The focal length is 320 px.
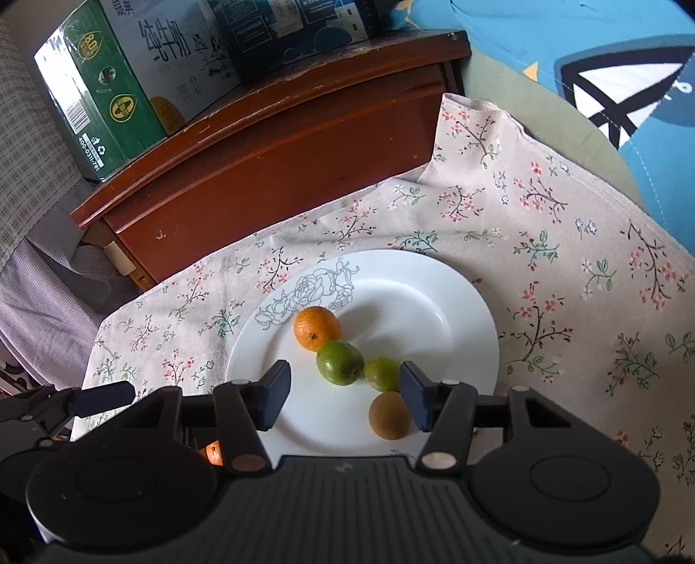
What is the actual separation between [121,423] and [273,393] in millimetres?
56

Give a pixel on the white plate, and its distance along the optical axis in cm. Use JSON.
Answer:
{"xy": [456, 304], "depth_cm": 22.0}

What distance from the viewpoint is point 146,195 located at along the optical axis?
30.3cm

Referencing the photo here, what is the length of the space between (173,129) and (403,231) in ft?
0.834

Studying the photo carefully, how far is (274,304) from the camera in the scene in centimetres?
27.9

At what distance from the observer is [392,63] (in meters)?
0.241

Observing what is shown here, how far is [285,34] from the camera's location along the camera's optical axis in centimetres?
37.7

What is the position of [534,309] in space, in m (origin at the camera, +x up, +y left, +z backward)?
(-0.012, -0.139, -0.206)

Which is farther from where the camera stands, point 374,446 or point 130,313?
point 130,313

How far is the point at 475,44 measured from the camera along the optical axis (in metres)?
0.217

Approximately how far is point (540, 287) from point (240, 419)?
0.227 m

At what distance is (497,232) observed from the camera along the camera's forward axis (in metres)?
0.258

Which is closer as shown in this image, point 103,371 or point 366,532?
point 366,532

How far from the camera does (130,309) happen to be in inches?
15.13

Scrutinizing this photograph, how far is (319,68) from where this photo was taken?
9.34 inches

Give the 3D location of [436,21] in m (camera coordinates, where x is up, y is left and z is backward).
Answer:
(0.303, -0.104, -0.255)

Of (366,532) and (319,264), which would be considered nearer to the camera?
(366,532)

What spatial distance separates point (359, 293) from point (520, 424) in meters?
0.206
